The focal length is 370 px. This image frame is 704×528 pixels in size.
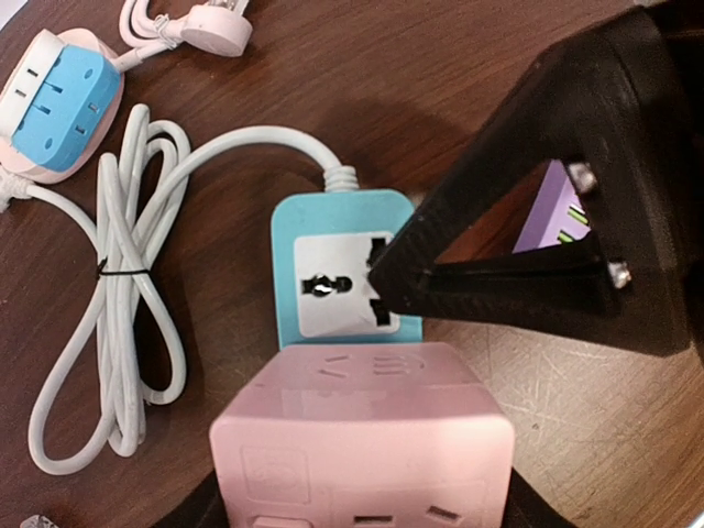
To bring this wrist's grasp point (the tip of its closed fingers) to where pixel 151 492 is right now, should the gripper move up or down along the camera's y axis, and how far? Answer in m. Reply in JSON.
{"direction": "down", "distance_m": 0.072}

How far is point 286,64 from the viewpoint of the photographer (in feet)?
0.569

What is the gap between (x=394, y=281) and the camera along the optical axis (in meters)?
0.097

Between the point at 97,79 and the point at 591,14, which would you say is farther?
the point at 591,14

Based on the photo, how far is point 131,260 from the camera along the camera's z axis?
0.147 m

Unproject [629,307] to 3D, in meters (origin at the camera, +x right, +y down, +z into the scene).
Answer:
(0.054, 0.007, 0.062)

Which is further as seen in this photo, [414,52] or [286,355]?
[414,52]

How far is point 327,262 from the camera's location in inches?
4.75

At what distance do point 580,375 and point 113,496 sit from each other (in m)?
0.276

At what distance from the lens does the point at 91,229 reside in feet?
0.554

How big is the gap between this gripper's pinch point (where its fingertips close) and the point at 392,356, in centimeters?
3.2

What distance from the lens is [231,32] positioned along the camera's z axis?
14.7 cm

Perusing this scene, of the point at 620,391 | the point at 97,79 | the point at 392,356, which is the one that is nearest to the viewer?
the point at 392,356

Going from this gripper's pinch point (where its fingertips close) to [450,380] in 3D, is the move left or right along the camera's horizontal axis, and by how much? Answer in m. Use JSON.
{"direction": "right", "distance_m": 0.019}

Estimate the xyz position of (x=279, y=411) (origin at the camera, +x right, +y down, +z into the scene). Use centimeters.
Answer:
(-1.5, 2.6, 6.5)

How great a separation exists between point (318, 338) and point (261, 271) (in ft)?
0.200

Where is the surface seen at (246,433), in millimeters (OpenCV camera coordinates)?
(-21, 29, 62)

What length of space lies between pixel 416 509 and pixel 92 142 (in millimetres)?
234

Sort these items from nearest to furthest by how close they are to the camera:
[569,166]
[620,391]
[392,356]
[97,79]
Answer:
[569,166] < [392,356] < [97,79] < [620,391]

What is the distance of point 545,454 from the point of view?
156mm

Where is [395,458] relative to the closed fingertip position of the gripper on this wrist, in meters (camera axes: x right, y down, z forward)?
(0.005, -0.021, -0.033)

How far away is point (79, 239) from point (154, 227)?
0.067m

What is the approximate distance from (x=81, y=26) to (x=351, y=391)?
0.326m

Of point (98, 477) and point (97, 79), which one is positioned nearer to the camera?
point (97, 79)

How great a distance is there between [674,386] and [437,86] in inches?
8.43

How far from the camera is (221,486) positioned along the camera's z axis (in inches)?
2.45

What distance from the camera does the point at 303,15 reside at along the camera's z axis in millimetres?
175
